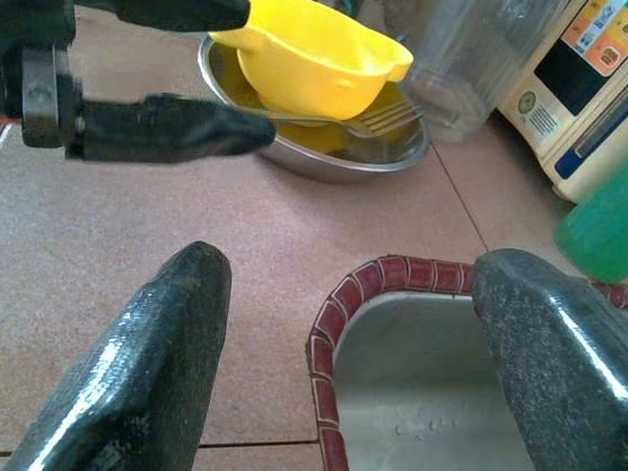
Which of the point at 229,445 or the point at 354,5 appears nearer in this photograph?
the point at 229,445

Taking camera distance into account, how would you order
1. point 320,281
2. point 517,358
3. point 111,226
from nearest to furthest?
point 517,358 → point 111,226 → point 320,281

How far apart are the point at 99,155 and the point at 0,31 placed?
1.58 inches

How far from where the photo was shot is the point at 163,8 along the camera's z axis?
189 mm

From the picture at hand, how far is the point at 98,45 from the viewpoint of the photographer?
0.303 metres

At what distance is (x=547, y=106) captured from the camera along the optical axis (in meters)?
0.377

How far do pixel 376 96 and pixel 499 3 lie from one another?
11.1 centimetres

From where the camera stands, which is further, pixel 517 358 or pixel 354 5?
pixel 354 5

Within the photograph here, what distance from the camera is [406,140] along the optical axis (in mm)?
316

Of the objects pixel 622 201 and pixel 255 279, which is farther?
pixel 622 201

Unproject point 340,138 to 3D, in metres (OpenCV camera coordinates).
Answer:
(0.018, -0.066, 0.309)

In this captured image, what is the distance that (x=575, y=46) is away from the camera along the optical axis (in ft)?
1.174

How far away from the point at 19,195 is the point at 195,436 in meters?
0.177

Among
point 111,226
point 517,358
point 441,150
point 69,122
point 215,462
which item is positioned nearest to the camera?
point 517,358

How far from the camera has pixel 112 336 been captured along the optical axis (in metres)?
0.066

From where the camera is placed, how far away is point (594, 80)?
338 mm

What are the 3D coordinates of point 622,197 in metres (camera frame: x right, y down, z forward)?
(0.207, -0.026, 0.302)

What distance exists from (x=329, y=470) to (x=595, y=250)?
0.851 feet

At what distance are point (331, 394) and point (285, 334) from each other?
33 millimetres

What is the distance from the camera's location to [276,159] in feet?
0.894

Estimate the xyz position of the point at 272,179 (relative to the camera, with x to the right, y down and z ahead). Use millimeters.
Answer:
(-25, -34, 276)

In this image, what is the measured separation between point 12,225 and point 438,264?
0.731ft

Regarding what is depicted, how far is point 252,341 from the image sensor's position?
0.195 m
